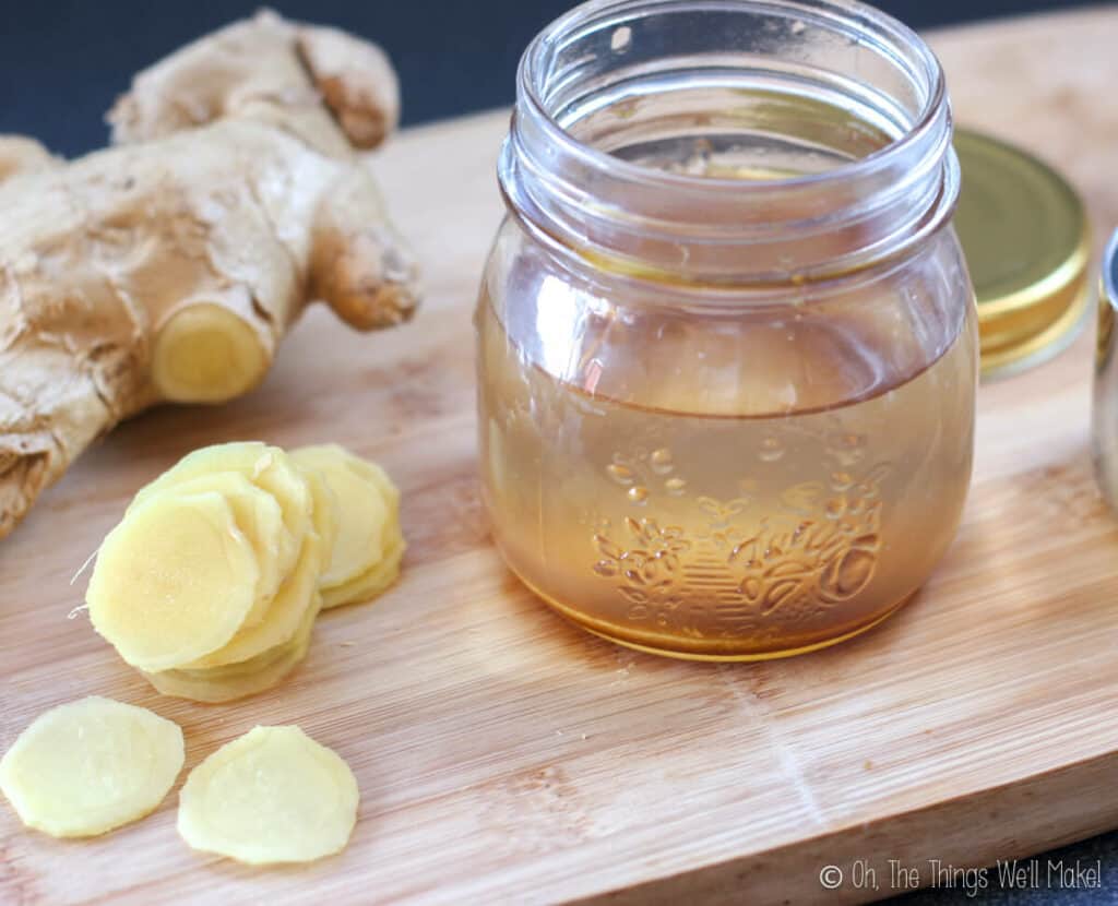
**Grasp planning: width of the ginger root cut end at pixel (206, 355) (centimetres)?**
Probably around 2.0 cm.

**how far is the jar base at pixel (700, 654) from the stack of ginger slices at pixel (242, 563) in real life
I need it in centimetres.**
approx 7.1 cm

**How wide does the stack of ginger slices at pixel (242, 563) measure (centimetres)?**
It measures about 4.8 cm.

